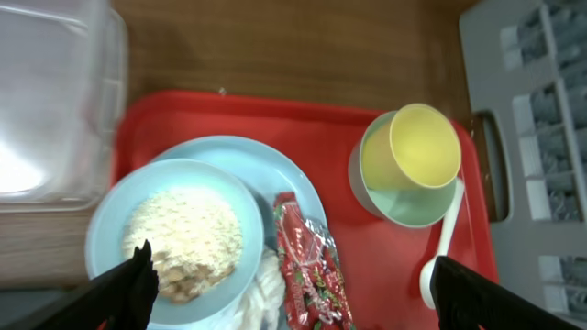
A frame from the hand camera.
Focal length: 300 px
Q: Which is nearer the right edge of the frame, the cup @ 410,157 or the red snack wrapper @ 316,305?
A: the cup
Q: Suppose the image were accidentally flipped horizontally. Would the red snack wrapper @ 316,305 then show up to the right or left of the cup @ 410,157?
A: right
